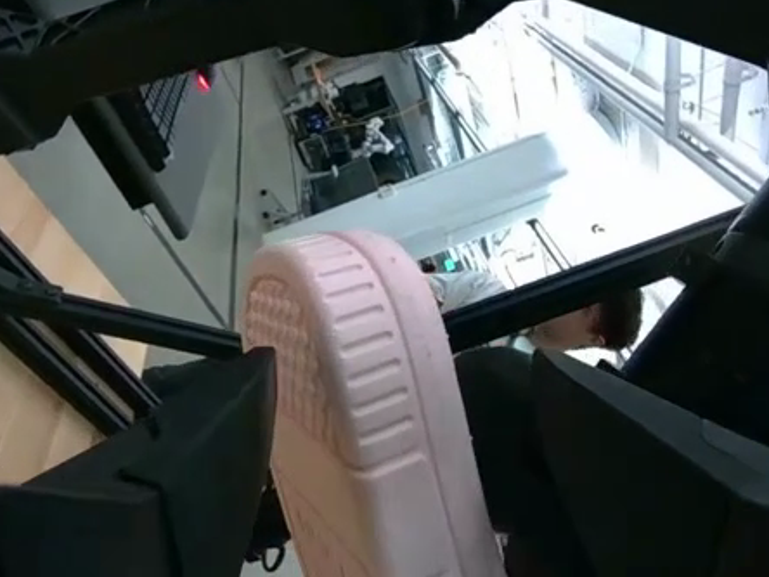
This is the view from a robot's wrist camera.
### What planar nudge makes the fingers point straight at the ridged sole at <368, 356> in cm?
left by 0.8 and up by 0.7

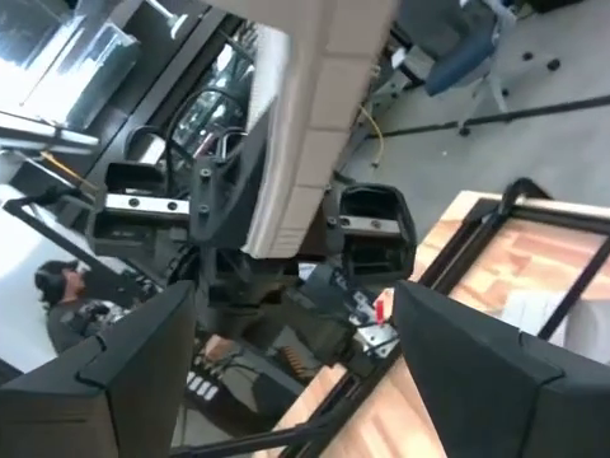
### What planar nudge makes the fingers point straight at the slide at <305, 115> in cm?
right by 0.3 and up by 4.2

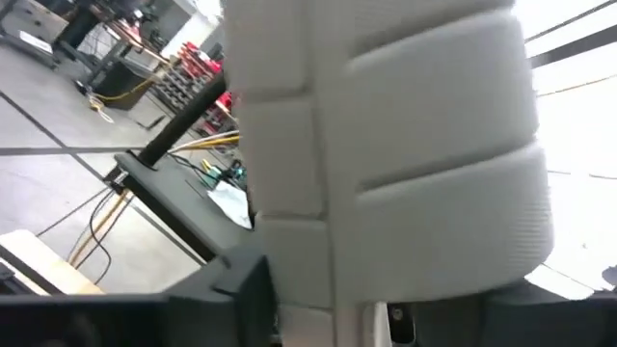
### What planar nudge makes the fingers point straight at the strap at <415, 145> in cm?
right by 1.1 and up by 3.9

